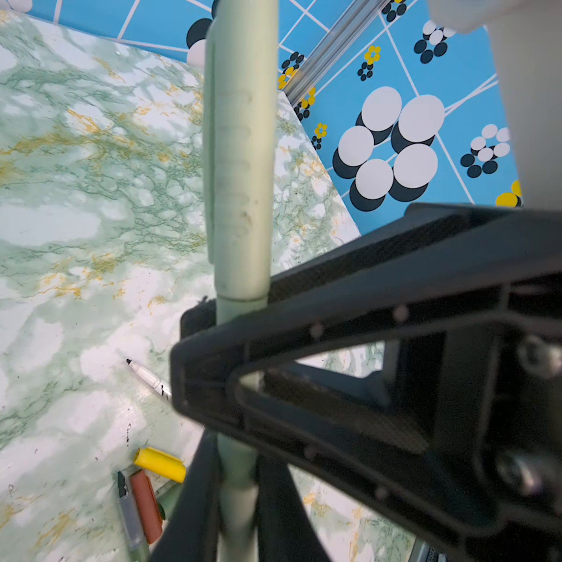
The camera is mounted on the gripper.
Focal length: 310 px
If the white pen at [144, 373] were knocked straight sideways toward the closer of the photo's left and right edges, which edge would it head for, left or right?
Left
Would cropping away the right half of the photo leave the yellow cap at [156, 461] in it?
Yes
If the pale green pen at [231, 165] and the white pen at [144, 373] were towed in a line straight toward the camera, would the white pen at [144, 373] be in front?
No
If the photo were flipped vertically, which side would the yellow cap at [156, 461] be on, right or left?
Left
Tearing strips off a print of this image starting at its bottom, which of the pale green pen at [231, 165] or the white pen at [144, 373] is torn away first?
The white pen
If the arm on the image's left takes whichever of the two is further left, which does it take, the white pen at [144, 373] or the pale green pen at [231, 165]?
The white pen
